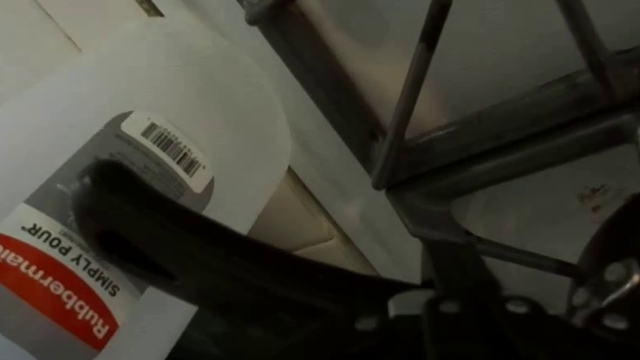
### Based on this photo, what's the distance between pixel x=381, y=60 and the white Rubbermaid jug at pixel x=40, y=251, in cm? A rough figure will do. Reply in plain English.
Straight line: 18 centimeters.

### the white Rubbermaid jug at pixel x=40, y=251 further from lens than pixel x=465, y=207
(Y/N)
N.

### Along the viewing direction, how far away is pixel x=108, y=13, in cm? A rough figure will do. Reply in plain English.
32 centimeters, roughly.

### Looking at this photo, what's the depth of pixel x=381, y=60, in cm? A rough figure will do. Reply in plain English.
It's 30 centimeters away.

